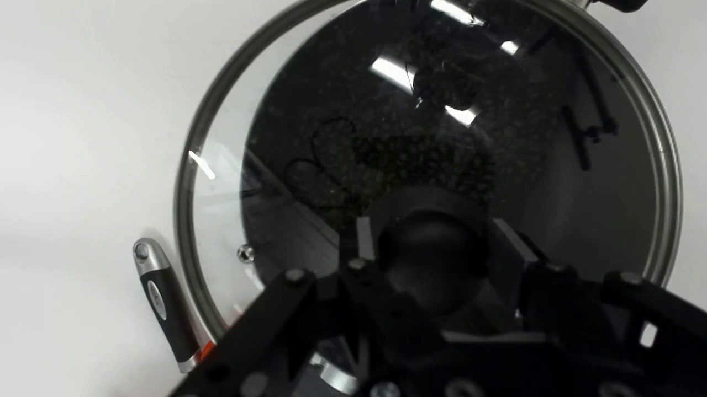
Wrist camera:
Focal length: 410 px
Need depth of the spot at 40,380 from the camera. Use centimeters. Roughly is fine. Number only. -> 43
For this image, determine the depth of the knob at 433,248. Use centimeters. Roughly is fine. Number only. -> 17
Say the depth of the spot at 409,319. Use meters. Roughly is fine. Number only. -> 0.10
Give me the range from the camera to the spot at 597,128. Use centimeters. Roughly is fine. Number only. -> 22
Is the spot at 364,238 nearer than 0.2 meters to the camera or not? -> yes
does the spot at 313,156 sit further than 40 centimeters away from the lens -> no
